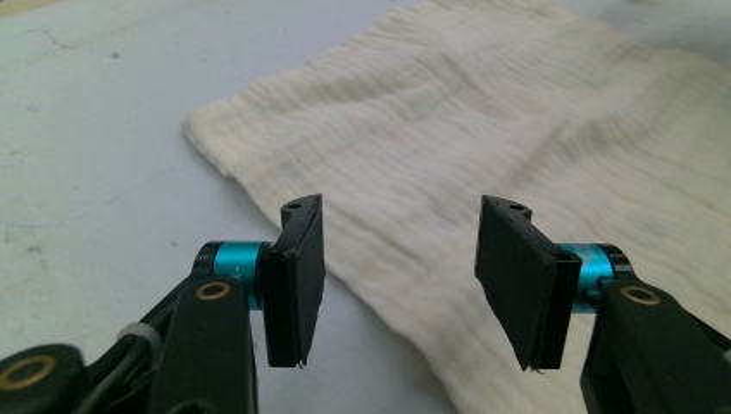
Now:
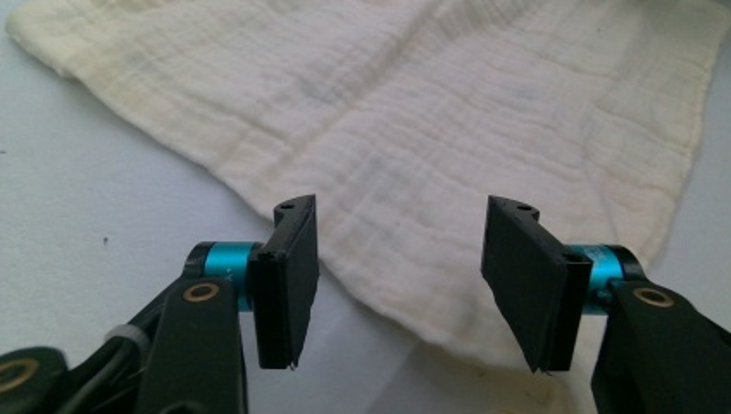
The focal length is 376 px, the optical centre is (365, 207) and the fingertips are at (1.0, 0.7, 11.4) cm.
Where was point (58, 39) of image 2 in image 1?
[222, 139]
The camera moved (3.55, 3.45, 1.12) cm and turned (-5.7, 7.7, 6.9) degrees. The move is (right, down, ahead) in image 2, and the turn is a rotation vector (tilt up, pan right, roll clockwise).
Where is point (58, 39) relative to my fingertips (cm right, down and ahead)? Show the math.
In image 1: (222, 139)
Lens distortion: small
With the camera's turn undone = (222, 139) rotated by (5.7, -7.7, -6.9) degrees = (146, 116)
Shift in x = 146 - 58 = 88 px
Pixels from centre = 146 - 365 = -219 px
Depth = (focal length × move right - pixels from centre × move ahead) / shift = (376 × 3.55 - (-219) × 1.12) / 88 = (1334.8 - (-245.28)) / 88 = 1580.08 / 88 = 18.0 cm
Right of the camera ≈ -14.9 cm
Down from the camera ≈ -8.1 cm
Offset = (right, down, depth) - fingertips = (-14.9, -8.1, 18.0) - (1.0, 0.7, 11.4) = (-15.9, -8.8, 6.6) cm
If I closed now, would that point be between the fingertips? no
